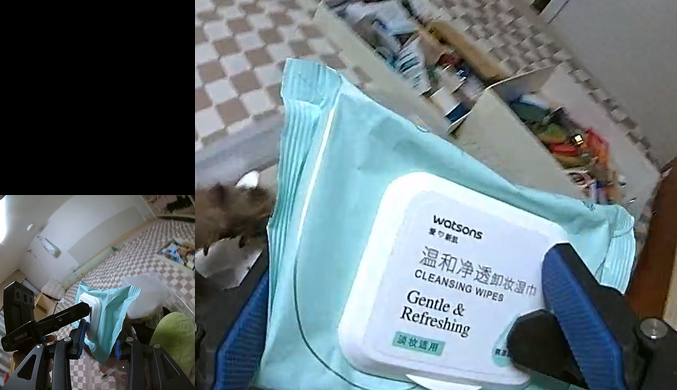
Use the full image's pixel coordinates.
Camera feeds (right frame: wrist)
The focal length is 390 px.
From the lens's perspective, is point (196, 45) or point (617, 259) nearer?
point (617, 259)

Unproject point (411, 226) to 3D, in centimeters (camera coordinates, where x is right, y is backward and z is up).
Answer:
(-0.7, -11.0, -0.9)

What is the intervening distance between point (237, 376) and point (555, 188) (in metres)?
0.522

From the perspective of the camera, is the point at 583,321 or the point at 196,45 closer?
the point at 583,321

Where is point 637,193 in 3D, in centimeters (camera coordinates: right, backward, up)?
(39.7, -69.3, -0.7)

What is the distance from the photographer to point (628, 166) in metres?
0.703

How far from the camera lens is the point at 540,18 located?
1039 millimetres

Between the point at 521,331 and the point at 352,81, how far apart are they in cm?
52.6

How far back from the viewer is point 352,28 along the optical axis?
584 millimetres

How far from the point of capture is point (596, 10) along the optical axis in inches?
38.10

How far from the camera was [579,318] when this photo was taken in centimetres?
9.6

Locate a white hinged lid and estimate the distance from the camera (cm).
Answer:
(418,271), 11.1 cm

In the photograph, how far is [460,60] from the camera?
696mm

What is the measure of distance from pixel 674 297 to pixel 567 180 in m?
0.236

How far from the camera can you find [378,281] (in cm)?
10.7

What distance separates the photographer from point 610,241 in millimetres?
149

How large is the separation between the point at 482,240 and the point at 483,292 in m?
0.017

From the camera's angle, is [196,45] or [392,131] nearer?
[392,131]
